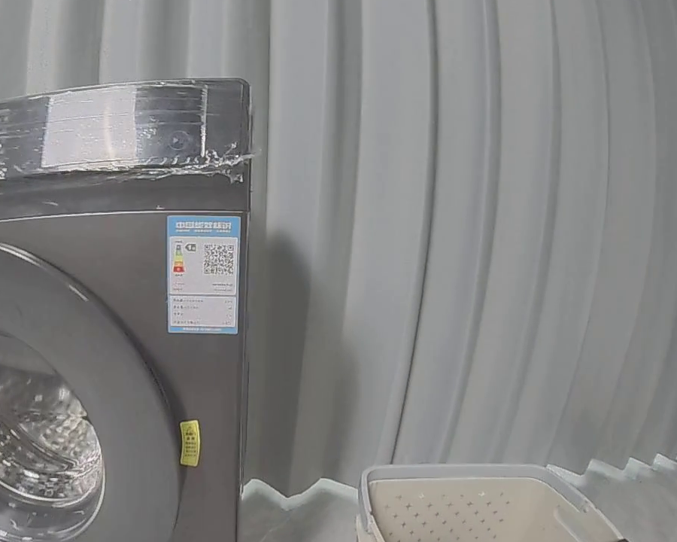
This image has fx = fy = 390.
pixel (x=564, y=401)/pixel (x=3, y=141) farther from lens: pixel (x=564, y=401)
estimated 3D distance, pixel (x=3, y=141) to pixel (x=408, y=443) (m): 1.117
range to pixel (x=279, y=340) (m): 0.924
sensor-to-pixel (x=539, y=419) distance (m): 1.133
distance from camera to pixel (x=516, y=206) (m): 1.066
